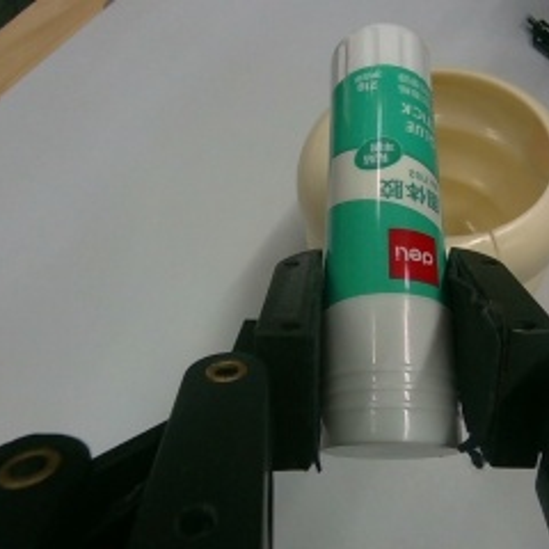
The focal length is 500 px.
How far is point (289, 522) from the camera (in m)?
0.209
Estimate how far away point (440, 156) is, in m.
0.232
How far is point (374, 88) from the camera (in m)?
0.120
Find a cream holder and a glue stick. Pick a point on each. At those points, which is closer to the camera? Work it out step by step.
Cream holder: at (518, 181), depth ~ 20.7 cm
Glue stick: at (385, 229), depth ~ 9.8 cm
Depths: 9.8 < 20.7
Closer to the camera: glue stick
